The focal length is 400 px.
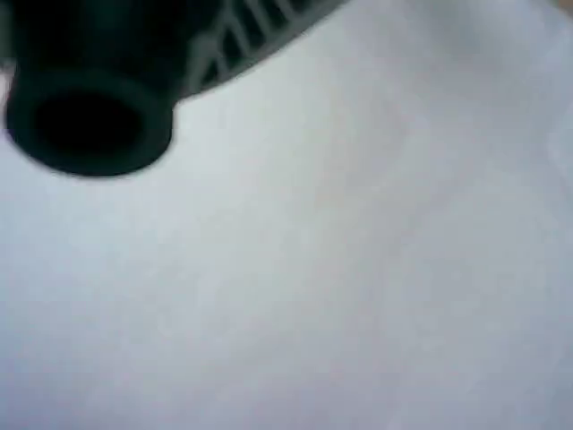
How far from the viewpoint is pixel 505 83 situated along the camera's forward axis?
0.593 ft

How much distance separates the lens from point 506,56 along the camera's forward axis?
0.176 metres

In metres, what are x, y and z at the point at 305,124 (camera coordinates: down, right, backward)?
(-0.042, 0.004, -0.190)

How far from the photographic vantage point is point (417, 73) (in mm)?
179

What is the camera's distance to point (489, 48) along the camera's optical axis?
0.573 feet

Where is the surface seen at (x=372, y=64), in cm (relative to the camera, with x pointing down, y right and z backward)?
(-6.6, 3.3, -17.8)

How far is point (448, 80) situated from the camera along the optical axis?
7.12 inches

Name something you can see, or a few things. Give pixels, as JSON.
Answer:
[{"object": "black sleeve", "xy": [89, 122]}]

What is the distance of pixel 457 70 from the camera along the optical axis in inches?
7.03

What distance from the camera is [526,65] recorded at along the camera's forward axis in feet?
0.580

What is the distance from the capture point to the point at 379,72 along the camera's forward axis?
0.179m
